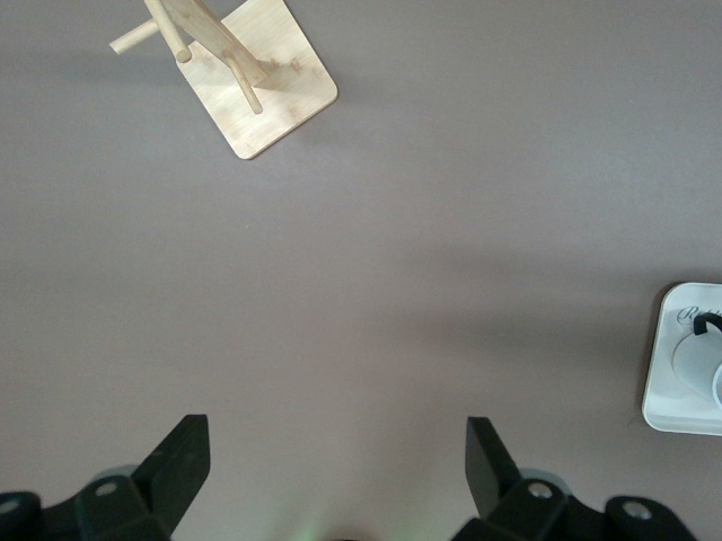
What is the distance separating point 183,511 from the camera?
128 millimetres

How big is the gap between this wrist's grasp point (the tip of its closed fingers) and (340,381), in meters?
0.50

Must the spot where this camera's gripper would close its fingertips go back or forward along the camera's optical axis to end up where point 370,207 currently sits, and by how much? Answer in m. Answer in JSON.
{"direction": "forward", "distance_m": 0.438}

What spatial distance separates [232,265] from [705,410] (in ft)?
2.34

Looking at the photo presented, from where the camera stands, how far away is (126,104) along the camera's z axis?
0.59 m

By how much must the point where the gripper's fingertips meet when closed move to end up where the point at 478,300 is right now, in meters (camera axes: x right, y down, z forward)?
(0.172, -0.027, 0.454)

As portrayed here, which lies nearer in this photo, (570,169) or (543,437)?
(570,169)

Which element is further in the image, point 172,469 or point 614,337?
point 614,337

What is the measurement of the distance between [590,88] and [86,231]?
721 millimetres

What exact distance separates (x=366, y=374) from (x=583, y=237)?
36.2cm

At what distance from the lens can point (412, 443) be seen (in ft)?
2.17

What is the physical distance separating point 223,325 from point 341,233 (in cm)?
22.1

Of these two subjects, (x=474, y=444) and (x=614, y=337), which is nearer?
(x=474, y=444)

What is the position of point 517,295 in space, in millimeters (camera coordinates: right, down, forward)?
(215, 29, 614)

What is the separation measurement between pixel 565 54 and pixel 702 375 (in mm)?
447

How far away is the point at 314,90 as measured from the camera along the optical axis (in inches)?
22.43

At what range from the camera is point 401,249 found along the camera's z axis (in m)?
0.61

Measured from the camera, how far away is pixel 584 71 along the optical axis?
0.56m

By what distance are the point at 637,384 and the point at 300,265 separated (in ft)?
1.70

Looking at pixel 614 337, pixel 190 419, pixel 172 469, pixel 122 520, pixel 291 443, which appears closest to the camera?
pixel 122 520

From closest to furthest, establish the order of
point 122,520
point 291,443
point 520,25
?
point 122,520, point 520,25, point 291,443

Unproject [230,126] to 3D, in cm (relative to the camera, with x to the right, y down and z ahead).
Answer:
(-17.9, -19.9, 58.3)

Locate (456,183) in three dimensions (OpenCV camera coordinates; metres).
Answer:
(0.124, -0.125, 0.591)

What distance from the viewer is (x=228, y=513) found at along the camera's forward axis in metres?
0.70

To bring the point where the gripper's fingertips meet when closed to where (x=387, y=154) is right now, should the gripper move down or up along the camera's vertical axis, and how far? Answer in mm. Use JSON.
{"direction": "up", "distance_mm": 224}

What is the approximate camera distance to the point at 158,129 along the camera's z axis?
597 millimetres

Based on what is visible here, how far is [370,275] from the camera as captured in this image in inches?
24.37
